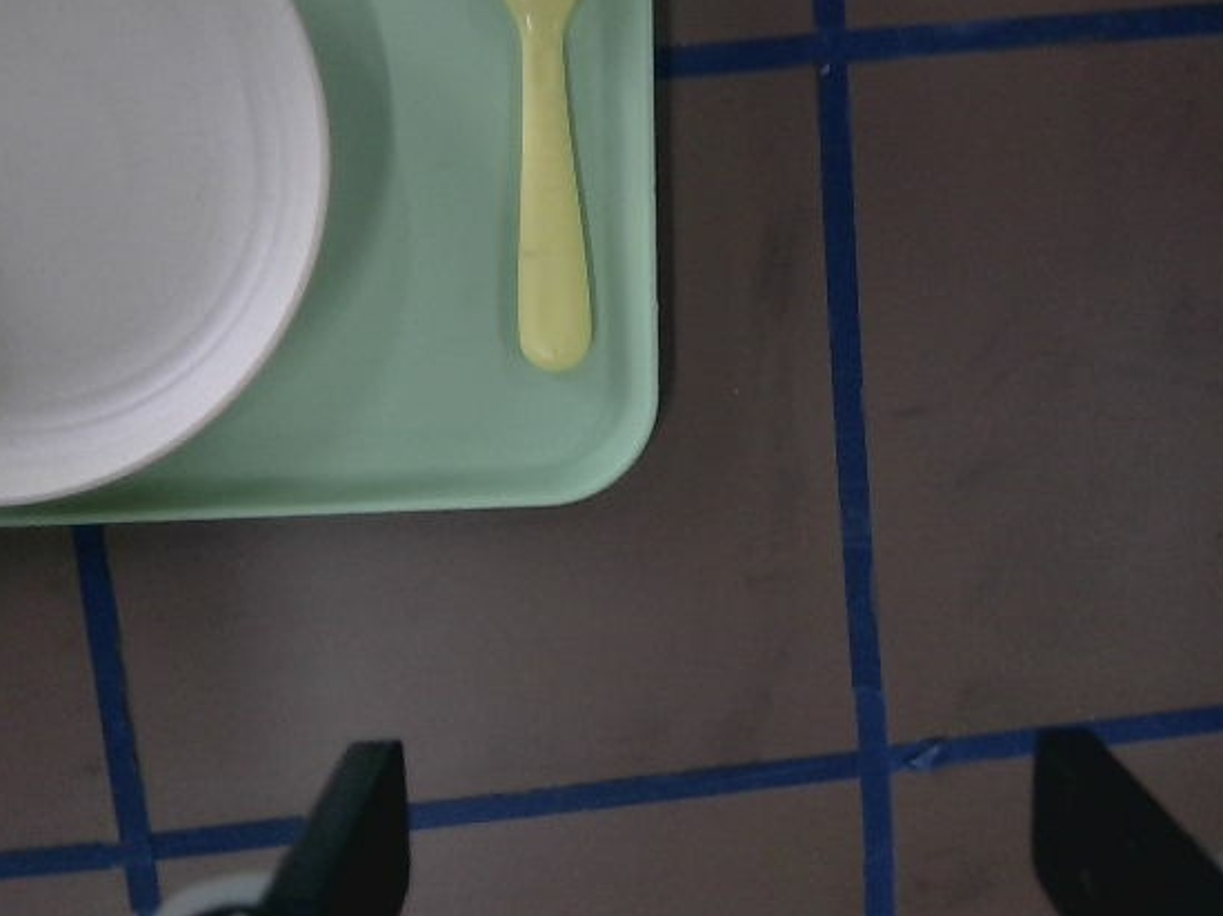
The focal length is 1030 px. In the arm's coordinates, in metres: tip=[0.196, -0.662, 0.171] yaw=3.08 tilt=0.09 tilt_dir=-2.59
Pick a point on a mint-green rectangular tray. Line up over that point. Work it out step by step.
Mint-green rectangular tray: at (396, 401)
Going straight down, the gripper lands at: (639, 541)
Error right in the picture ~ -0.074 m
Error up in the picture ~ 0.049 m
Picture right, in the arm's axes = (cos(yaw), sin(yaw)) = (cos(3.08), sin(3.08)) = (-0.998, 0.062)
Picture up, in the arm's axes = (-sin(yaw), cos(yaw)) = (-0.062, -0.998)
Move = error right * picture right + error up * picture up = -0.074 * (-0.998, 0.062) + 0.049 * (-0.062, -0.998) = (0.071, -0.053) m
Target = tip + move = (0.196, -0.662) + (0.071, -0.053) = (0.267, -0.715) m
Distance to move = sqrt(0.071**2 + (-0.053)**2) = 0.089 m
Lined up before moving (within 0.02 m)? 0.089 >= 0.02, so no
